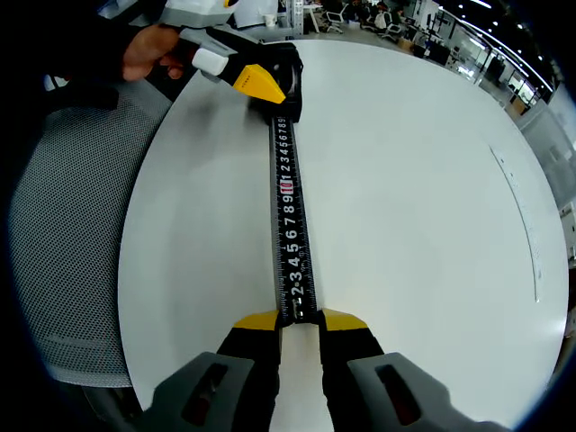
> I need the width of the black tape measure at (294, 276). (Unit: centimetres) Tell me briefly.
It's about 2.4 centimeters across.
